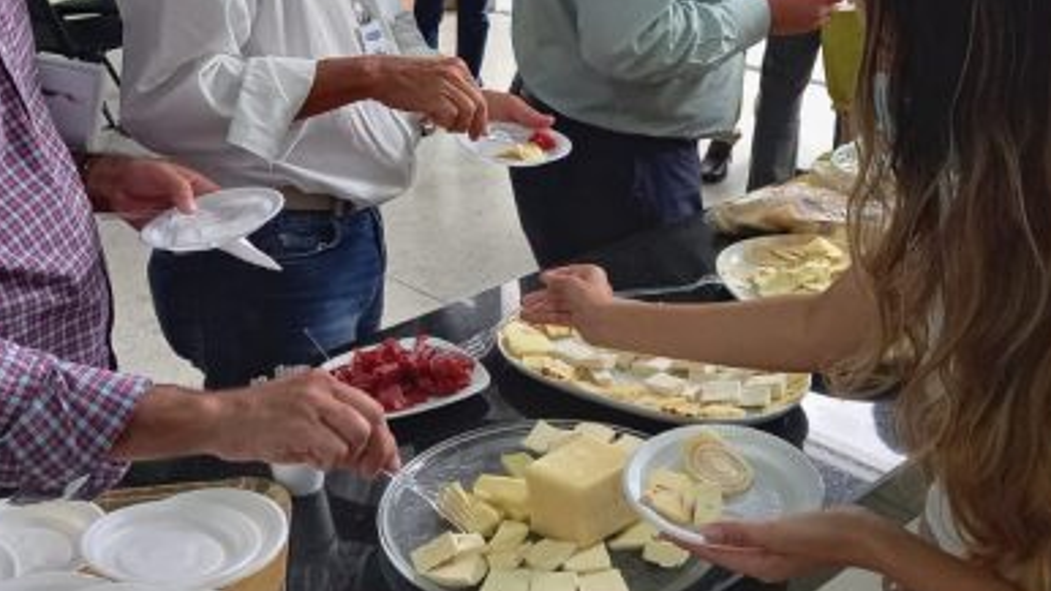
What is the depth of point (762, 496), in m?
1.278
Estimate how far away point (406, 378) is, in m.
1.442
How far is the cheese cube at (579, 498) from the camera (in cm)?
117.4
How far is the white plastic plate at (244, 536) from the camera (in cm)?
113.6
